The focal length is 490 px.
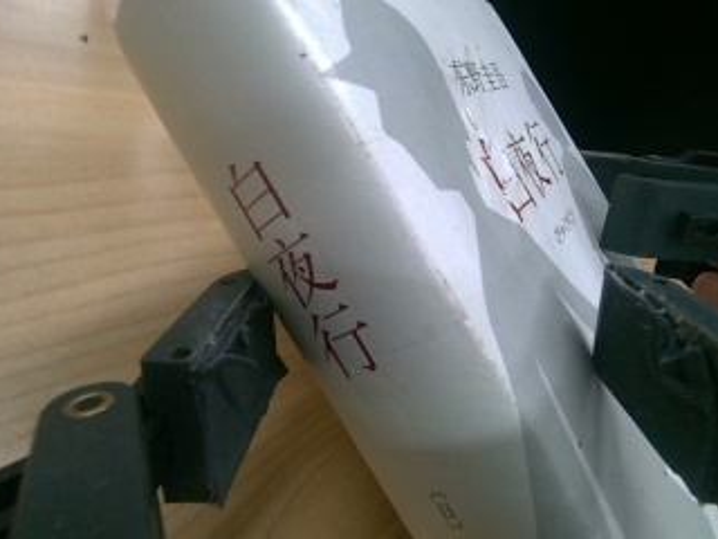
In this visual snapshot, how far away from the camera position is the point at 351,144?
73mm

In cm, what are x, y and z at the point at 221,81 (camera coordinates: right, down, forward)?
(-2.1, -2.8, 7.4)

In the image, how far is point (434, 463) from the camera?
0.258 ft

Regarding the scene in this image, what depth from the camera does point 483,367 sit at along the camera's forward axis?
74 millimetres

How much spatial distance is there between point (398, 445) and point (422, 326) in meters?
0.022

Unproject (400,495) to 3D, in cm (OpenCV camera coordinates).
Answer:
(0.7, 3.9, 8.5)

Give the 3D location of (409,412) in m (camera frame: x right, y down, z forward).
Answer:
(0.008, 0.023, 0.078)

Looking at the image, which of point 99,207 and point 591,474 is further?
point 99,207

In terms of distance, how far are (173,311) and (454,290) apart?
0.105m

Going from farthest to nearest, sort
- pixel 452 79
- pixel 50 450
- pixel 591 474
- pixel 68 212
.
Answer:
pixel 68 212 → pixel 452 79 → pixel 591 474 → pixel 50 450

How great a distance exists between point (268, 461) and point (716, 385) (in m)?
0.109

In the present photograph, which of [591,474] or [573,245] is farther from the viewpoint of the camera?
[573,245]

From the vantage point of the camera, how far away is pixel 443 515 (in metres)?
0.081

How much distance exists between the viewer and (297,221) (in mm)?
77

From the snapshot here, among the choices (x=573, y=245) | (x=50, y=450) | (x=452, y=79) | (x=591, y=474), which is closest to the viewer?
(x=50, y=450)

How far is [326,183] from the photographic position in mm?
74

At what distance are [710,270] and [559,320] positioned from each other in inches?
5.50

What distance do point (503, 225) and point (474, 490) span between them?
0.048m

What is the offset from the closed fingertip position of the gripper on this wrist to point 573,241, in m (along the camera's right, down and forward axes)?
(0.044, -0.015, 0.019)

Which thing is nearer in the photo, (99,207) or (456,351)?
(456,351)

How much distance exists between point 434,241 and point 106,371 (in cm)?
10.0

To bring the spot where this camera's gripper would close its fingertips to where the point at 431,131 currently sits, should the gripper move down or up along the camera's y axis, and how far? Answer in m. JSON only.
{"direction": "up", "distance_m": 0.033}

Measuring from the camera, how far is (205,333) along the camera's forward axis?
0.240 feet

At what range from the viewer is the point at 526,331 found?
0.084 m

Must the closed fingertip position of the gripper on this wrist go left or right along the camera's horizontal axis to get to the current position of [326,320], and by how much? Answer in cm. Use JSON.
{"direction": "left", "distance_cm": 2.1}

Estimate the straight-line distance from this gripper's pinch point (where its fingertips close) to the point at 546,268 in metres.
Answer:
0.028

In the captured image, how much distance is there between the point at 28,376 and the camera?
12.0 centimetres
